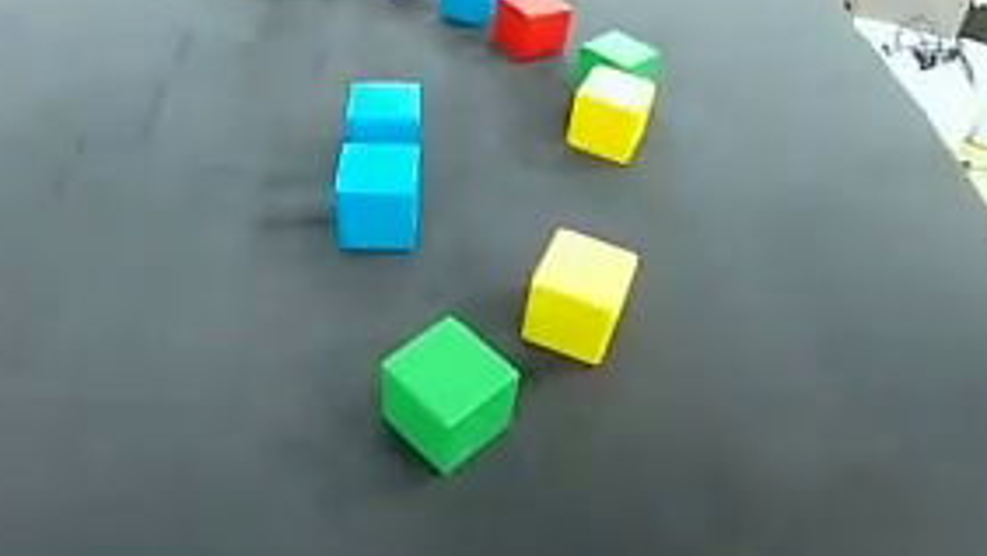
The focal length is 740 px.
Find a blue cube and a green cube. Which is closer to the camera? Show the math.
Blue cube: pixel (379, 180), depth ≈ 27.2 cm
Green cube: pixel (449, 389), depth ≈ 21.6 cm
Comparison: 21.6 < 27.2
Answer: green cube
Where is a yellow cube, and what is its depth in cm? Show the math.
Position in the image: (582, 278)
Edge pixels: (556, 352), (596, 244)
Size in the image = √((596 - 556)² + (352 - 244)²) = 115 px
True size ≈ 4.0 cm
Distance from the camera = focal length × true size / size in the image = 740 × 4.0 / 115 = 25.7 cm
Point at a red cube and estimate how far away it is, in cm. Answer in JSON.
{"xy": [537, 15], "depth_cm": 36.4}
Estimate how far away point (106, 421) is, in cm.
23.3
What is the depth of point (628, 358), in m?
0.264
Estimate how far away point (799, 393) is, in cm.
25.8
